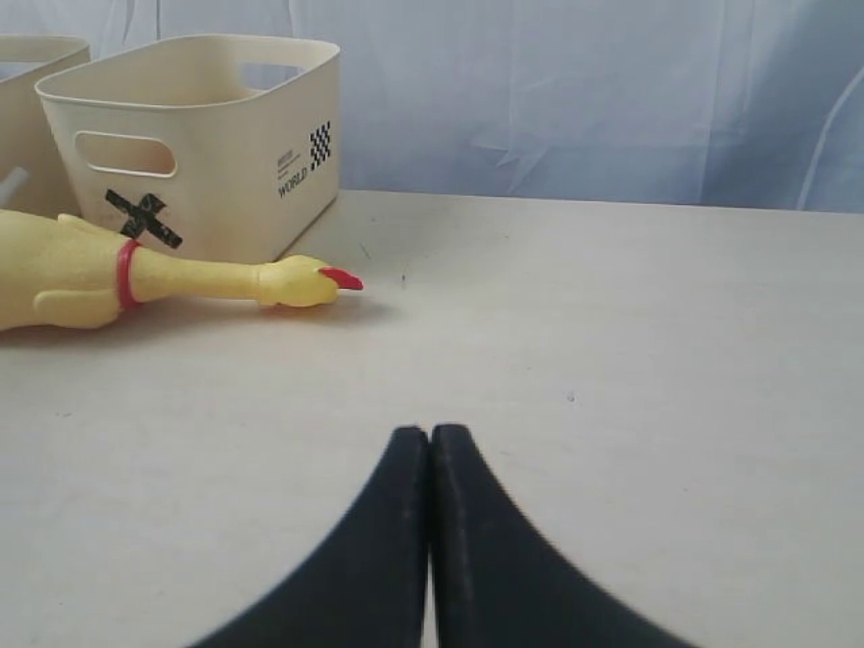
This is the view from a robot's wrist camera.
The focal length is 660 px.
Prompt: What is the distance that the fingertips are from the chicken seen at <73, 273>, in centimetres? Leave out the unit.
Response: 41.1

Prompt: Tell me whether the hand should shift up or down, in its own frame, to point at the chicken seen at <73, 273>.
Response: down

